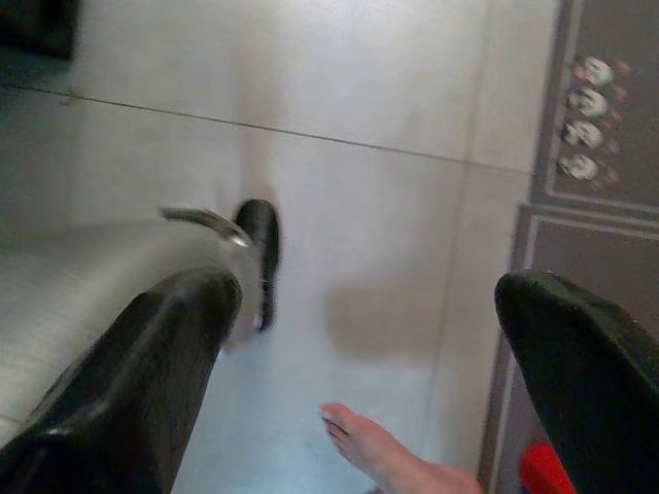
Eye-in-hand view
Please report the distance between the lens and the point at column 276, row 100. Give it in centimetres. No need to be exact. The camera is 62 centimetres from the point at column 276, row 100.
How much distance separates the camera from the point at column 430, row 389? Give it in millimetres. 673 millimetres from the camera.
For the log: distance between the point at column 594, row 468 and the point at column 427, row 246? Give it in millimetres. 585 millimetres
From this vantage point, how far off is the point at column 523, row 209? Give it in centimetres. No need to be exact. Roughly 66 centimetres.
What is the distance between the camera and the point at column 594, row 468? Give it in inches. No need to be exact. It's about 3 inches away.
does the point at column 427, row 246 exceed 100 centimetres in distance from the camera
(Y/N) N
